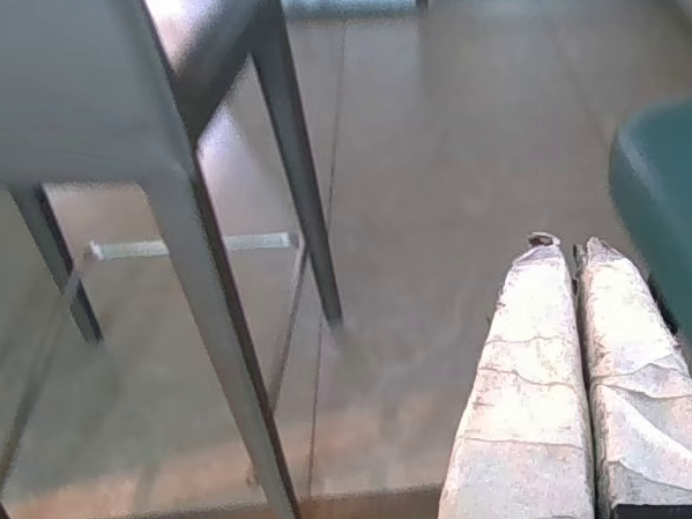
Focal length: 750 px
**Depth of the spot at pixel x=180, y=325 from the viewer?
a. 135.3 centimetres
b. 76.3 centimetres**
a

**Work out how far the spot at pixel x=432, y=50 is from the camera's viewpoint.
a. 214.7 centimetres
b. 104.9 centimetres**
a

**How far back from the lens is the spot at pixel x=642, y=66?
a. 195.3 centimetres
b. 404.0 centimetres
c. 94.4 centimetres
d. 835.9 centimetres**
a

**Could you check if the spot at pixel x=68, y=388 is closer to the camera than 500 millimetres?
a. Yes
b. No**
b

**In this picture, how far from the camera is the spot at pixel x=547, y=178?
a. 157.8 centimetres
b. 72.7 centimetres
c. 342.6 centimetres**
a

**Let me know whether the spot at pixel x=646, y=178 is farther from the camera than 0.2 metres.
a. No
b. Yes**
b

